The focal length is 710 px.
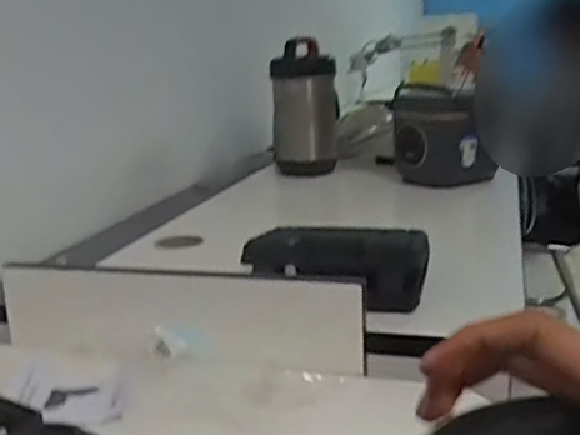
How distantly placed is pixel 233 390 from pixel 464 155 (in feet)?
3.12

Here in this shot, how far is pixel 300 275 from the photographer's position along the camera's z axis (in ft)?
2.22

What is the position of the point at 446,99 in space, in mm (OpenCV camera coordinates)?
(314, -236, 1426)

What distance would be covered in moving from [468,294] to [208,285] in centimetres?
41.6

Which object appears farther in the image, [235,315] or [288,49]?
[288,49]

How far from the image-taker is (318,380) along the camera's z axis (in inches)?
24.45

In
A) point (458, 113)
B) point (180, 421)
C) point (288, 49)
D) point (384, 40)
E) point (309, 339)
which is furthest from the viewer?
point (384, 40)

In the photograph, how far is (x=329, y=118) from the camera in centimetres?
167.5

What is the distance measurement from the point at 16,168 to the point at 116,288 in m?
1.16

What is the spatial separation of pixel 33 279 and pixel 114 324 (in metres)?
0.11

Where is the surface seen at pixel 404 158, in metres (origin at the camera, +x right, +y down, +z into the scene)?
(0.243, -0.126, 1.514)

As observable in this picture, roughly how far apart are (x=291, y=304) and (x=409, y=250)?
0.18 m

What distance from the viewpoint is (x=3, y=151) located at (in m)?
1.72

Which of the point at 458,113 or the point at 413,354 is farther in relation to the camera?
the point at 458,113

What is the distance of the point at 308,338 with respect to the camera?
2.241ft

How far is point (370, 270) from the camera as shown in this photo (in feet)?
2.60

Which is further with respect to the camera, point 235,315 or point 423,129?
point 423,129

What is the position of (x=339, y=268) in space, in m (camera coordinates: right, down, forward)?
(0.056, 0.057, 0.803)

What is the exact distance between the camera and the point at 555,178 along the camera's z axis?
7.215ft

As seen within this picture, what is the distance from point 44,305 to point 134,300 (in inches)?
4.34

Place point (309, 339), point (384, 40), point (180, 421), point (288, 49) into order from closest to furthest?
point (180, 421) < point (309, 339) < point (288, 49) < point (384, 40)

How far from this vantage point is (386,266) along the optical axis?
788 mm

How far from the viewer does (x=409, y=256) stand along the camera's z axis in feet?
2.59
